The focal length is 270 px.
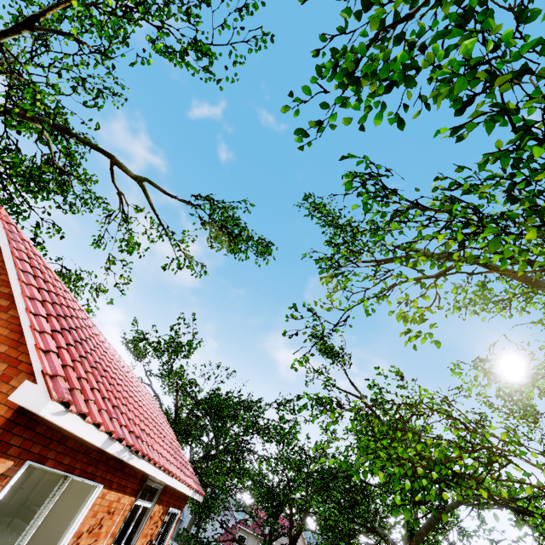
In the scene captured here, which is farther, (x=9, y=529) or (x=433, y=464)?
(x=9, y=529)

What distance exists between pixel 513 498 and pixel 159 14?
12514mm

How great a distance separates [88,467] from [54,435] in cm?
172

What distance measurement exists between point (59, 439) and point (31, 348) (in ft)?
6.37

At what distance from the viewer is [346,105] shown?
288 centimetres

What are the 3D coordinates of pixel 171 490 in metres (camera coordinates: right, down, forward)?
(-4.11, 8.87, 11.11)

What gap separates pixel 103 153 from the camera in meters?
10.6

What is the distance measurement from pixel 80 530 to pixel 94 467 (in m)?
1.59

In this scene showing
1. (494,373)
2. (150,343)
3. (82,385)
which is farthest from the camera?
(150,343)

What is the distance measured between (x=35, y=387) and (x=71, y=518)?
6.74m

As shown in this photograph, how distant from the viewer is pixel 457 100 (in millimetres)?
2746

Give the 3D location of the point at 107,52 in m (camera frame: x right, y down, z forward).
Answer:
(-4.33, -5.79, 7.16)

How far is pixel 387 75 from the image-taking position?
2.25 metres

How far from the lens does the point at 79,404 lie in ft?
15.2

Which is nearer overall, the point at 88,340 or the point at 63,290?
the point at 88,340

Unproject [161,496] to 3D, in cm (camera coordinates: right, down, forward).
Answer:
(-420, 849, 1030)

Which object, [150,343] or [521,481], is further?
[150,343]

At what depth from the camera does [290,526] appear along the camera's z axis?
17.1 meters

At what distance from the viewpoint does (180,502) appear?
492 inches

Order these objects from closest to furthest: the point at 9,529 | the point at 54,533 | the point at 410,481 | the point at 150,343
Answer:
the point at 410,481 → the point at 54,533 → the point at 9,529 → the point at 150,343

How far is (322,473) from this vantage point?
4.34 metres

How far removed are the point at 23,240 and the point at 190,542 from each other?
60101 mm

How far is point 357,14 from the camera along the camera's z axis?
2.21m
